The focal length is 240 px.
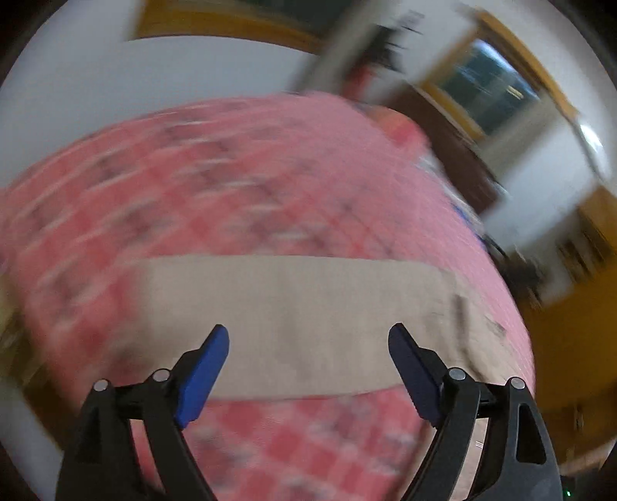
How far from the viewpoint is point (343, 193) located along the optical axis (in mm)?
357

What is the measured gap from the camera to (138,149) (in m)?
0.203

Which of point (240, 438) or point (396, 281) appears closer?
point (240, 438)

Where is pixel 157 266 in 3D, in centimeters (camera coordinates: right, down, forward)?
(-12.4, 0.5, 16.3)

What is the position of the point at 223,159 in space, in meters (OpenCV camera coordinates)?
(-0.108, -0.126, 0.263)

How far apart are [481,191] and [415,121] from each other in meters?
1.145

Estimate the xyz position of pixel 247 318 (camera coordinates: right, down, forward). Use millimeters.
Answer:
(-51, 48, 184)

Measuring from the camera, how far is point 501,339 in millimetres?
453

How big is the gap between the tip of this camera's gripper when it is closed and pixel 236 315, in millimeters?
78

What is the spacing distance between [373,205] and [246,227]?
0.243 m

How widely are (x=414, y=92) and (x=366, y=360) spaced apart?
2.985 meters

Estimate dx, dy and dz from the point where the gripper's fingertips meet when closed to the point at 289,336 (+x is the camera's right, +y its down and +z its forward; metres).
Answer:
(-0.017, 0.031, 0.064)

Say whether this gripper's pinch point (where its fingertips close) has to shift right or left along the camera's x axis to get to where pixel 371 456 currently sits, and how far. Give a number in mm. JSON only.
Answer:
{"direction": "right", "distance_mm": 66}

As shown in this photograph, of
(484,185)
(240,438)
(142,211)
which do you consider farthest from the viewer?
(484,185)

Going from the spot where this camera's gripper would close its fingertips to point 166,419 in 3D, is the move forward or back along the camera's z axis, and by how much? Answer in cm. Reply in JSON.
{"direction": "back", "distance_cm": 8.4}

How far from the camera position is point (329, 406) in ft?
0.625

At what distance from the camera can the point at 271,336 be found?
188mm

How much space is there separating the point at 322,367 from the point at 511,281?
2.679m

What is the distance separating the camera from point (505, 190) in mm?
1993

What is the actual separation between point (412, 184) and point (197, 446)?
0.684m

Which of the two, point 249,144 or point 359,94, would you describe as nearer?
point 249,144

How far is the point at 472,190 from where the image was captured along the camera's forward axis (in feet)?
7.352

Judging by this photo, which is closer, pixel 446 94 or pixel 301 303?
pixel 301 303

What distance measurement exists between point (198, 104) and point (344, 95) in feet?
7.342

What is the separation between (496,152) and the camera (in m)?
1.819

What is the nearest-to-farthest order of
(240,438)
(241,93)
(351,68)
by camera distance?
(240,438) < (241,93) < (351,68)

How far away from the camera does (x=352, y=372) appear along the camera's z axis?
0.678 feet
